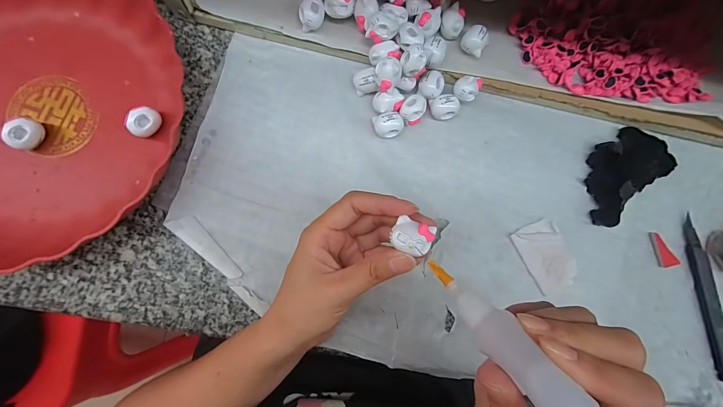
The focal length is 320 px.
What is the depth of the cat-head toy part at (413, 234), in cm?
19.2
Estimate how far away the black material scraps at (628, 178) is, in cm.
29.7
